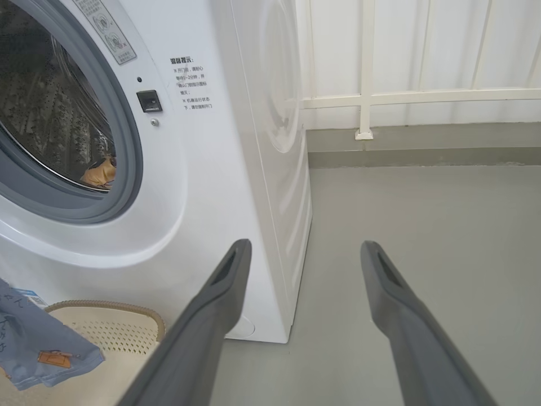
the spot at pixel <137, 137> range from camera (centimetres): 32.7
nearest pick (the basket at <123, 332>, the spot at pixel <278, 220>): spot at pixel <278, 220>
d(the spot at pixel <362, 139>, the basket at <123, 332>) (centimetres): 87.3
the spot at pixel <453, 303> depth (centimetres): 48.5
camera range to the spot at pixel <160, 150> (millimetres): 323
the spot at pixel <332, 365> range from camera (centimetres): 44.7
